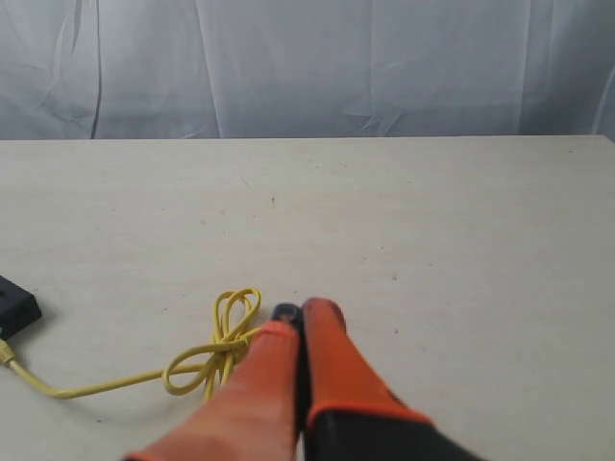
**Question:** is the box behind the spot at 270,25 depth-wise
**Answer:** No.

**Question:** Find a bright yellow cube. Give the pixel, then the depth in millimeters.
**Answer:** Not in frame.

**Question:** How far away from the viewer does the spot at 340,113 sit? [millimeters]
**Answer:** Approximately 747 mm.

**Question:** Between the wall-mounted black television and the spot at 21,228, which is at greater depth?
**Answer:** No wall-mounted black television in this image.

